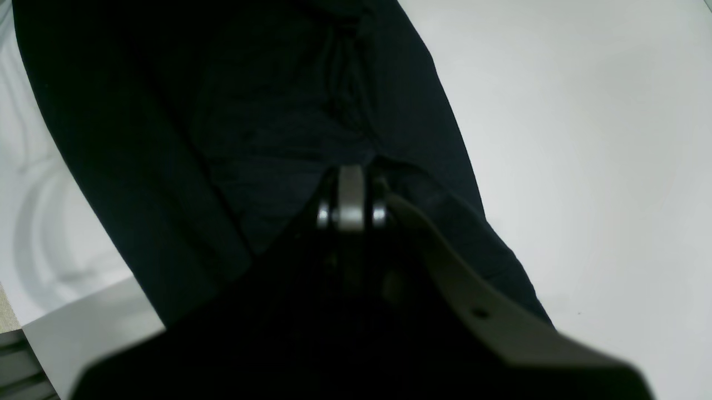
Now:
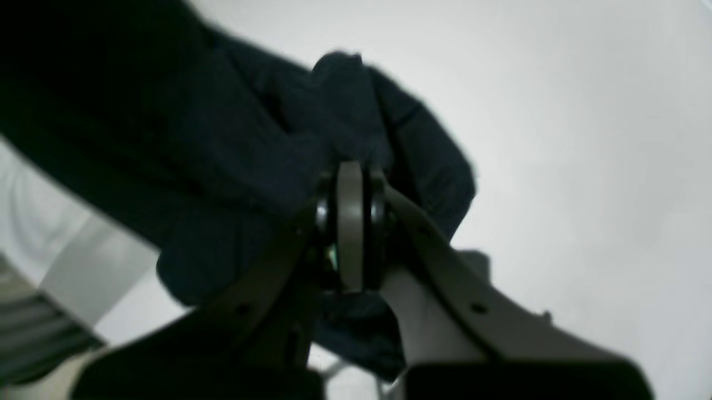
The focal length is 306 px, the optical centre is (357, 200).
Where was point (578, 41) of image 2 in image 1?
out of view
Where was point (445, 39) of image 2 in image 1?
[641, 266]
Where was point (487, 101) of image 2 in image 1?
[660, 356]
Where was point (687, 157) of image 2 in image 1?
out of view
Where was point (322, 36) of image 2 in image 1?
[509, 202]
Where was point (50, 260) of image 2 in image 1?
[53, 306]
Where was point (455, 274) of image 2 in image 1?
on the gripper
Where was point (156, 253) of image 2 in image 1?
hidden
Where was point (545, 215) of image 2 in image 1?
out of view
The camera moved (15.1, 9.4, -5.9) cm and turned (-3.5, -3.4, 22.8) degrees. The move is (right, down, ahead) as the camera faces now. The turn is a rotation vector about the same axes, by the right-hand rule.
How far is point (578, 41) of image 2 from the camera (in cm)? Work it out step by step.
Same point in image 1: out of view, so can't triangulate
Depth by eye ≈ 27.1 cm
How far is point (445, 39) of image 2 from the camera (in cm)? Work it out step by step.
Same point in image 1: (641, 266)
Lens distortion: small
With the camera's turn undone = (641, 266) rotated by (3.5, 3.4, -22.8) degrees = (677, 125)
Parallax in x = 677 − 445 = 232 px
Pixels from centre = 677 − 357 = 320 px
Depth = (focal length × move right − pixels from centre × move ahead) ÷ parallax = (306 × 15.1 − 320 × (-5.9)) ÷ 232 = (4620.6 − (-1888)) ÷ 232 = 6508.6 ÷ 232 = 28.1 cm
